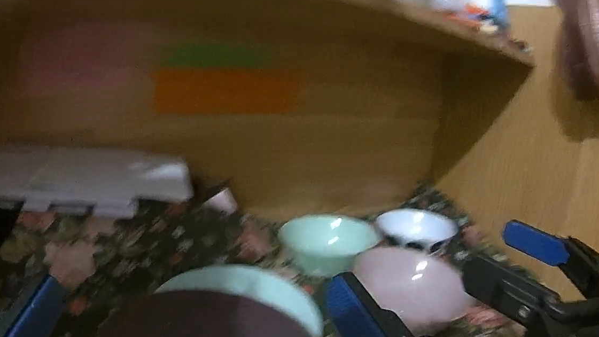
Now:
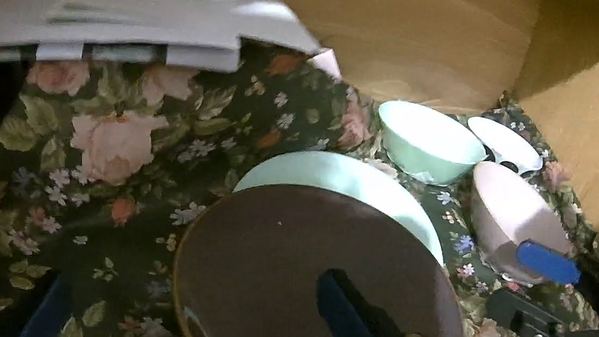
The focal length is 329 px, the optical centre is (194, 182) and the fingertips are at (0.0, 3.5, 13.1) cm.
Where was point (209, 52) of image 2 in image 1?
[119, 208]
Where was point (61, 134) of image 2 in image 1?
[37, 254]
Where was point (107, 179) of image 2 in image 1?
[67, 284]
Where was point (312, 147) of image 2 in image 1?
[213, 262]
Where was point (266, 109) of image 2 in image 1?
[168, 239]
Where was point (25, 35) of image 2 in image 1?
[17, 194]
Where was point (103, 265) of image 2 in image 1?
[63, 336]
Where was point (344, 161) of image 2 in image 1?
[243, 270]
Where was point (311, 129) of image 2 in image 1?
[209, 250]
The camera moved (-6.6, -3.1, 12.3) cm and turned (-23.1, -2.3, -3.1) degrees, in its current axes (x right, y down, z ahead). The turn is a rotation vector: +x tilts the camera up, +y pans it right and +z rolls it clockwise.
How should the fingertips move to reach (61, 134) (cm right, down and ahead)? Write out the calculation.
Match in image 1: (37, 254)
Lens distortion: too large to triangulate
Estimated depth ≈ 19.4 cm
Right of the camera ≈ -8.5 cm
Down from the camera ≈ -3.1 cm
From the fingertips = (right, down, depth) − fingertips = (-8.5, -3.1, 19.4) − (0.0, 3.5, 13.1) = (-8.5, -6.6, 6.3) cm
If I closed now, would that point be between the fingertips? no
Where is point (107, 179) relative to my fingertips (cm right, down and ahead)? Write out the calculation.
Match in image 1: (67, 284)
Lens distortion: too large to triangulate
Estimated depth ≈ 21.8 cm
Right of the camera = (x − centre x) × depth / focal length = (107 − 194) × 21.8 / 329 = -5.8 cm
Down from the camera = (y − centre y) × depth / focal length = (179 − 182) × 21.8 / 329 = -0.2 cm
From the fingertips = (right, down, depth) − fingertips = (-5.8, -0.2, 21.8) − (0.0, 3.5, 13.1) = (-5.8, -3.7, 8.7) cm
If I closed now, would that point be between the fingertips? no
